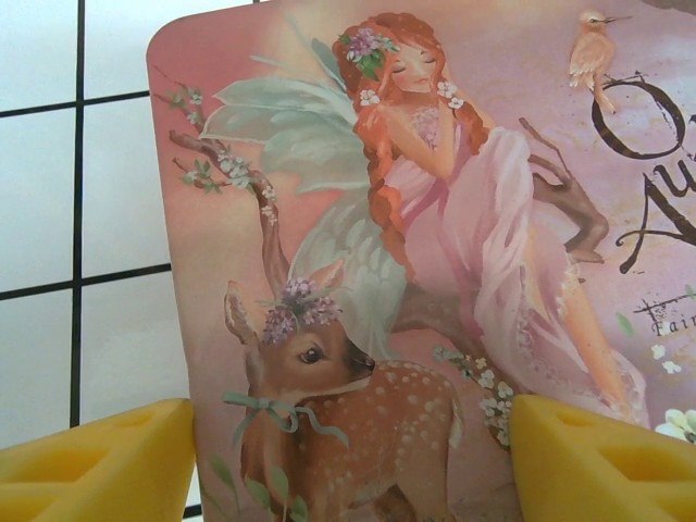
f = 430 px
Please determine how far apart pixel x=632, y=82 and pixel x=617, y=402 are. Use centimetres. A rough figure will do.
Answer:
The distance is about 9 cm.
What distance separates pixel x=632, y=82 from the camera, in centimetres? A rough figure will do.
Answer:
12 cm from the camera.
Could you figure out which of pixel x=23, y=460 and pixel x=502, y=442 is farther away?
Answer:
That's pixel x=502, y=442.
